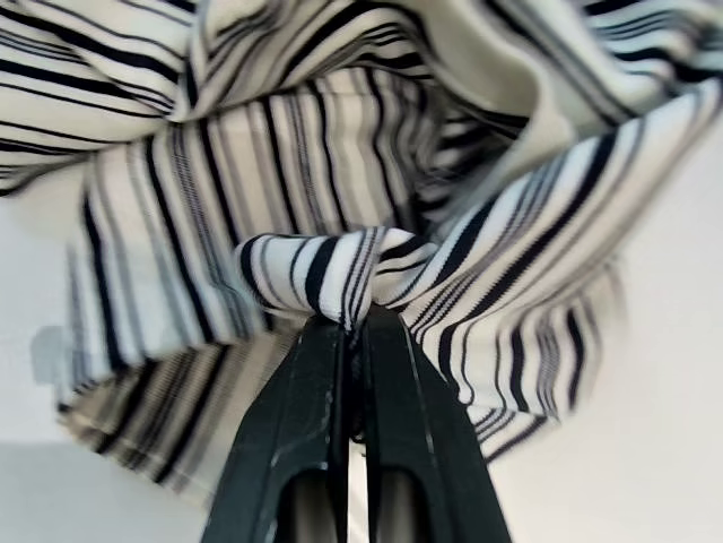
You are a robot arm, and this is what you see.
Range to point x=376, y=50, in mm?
120 mm.

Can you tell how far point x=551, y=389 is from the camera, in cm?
13.6 cm.

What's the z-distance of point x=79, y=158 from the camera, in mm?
115 mm.

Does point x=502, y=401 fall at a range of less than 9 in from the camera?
Yes.

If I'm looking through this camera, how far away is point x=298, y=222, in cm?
12.4 cm.

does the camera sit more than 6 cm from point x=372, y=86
Yes.

